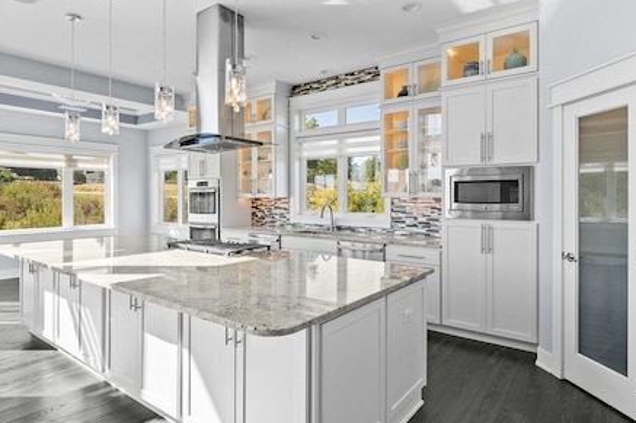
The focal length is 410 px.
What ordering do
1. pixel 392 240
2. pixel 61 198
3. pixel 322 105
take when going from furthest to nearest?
pixel 61 198 > pixel 322 105 > pixel 392 240

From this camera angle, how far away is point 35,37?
394 centimetres

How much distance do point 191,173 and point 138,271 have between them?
3872 millimetres

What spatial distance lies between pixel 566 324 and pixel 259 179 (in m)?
4.17

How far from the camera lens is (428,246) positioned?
388cm

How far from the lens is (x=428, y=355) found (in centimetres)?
338

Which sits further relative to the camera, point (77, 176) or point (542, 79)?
point (77, 176)

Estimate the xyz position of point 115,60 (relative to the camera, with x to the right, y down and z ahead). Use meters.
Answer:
(-2.28, -1.72, 4.62)

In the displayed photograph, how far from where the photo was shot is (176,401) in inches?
86.7

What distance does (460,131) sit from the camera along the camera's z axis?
3691 millimetres

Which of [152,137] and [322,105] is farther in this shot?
[152,137]

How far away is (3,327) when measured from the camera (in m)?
4.07

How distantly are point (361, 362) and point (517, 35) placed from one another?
121 inches

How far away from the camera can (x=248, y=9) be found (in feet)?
11.0

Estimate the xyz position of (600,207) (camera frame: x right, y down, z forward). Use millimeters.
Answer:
(1833, -31, 2586)

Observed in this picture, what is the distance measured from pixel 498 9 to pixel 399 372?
301cm

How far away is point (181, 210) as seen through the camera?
25.4 ft

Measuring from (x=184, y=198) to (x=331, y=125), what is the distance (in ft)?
11.9

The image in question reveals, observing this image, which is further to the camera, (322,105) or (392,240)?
(322,105)

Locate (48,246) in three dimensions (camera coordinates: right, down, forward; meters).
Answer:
(-2.28, 0.29, 3.54)

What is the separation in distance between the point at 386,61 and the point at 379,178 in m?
1.36

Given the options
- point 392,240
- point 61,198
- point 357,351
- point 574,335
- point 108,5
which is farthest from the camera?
point 61,198

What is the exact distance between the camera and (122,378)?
2605 millimetres
